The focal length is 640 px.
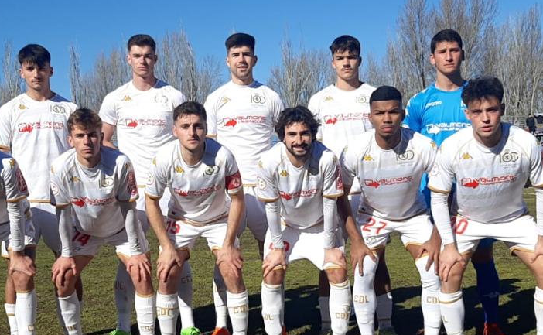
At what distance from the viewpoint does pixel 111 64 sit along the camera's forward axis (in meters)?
52.3

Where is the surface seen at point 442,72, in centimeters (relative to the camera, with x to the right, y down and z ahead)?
(156, -86, 610)

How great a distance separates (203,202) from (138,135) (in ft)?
4.05

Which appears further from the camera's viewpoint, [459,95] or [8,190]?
[459,95]

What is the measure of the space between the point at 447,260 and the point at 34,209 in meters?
3.57

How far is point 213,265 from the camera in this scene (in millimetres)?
9893

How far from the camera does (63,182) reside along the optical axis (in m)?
5.10

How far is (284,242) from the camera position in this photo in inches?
212

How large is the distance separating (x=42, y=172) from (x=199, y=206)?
1.57 m

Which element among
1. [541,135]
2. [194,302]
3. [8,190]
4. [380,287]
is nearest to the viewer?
[8,190]

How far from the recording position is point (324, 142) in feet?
20.6

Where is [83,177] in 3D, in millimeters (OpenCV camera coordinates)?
(-1558, 81, 5178)

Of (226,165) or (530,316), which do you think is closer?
(226,165)

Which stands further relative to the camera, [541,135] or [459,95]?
[541,135]

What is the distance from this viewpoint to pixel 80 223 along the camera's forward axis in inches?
209

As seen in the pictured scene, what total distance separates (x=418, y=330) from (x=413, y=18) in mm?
39192

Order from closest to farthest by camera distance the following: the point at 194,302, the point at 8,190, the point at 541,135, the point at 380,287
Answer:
the point at 8,190 < the point at 380,287 < the point at 194,302 < the point at 541,135

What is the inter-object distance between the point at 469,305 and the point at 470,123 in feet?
7.74

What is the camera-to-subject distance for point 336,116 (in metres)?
6.24

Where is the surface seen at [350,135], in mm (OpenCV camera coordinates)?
(746, -303, 6212)

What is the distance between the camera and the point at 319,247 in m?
5.26

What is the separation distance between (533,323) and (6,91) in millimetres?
50032

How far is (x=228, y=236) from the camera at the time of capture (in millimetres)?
5231
